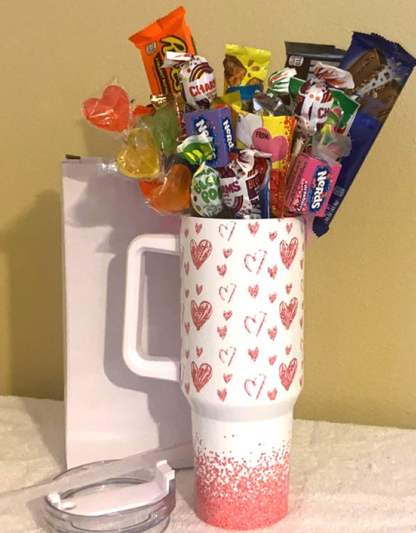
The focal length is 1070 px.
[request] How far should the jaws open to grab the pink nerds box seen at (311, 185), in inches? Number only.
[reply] 1.4
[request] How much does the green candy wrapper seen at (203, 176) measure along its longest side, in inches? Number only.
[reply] 2.6
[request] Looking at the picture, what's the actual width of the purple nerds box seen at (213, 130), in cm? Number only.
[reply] 3.5
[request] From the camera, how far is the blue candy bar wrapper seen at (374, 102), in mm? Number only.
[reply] 877
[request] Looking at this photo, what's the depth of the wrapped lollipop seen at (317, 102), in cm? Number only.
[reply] 84.0
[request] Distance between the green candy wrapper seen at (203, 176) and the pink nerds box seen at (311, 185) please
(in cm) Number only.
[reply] 8.5
